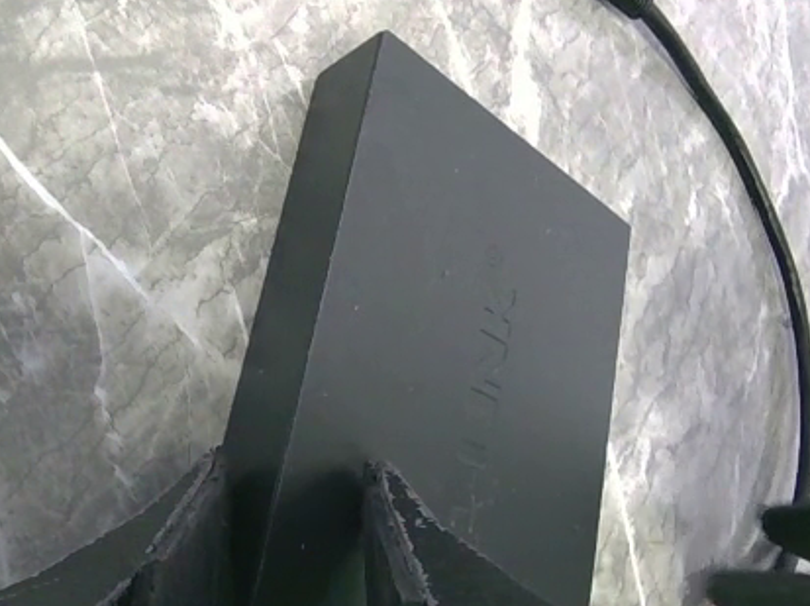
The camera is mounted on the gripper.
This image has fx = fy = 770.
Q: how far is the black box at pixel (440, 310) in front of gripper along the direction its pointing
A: approximately 4.1 centimeters
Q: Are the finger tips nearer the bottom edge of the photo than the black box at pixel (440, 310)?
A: yes
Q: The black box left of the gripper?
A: no
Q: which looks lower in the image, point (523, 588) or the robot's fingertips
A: point (523, 588)
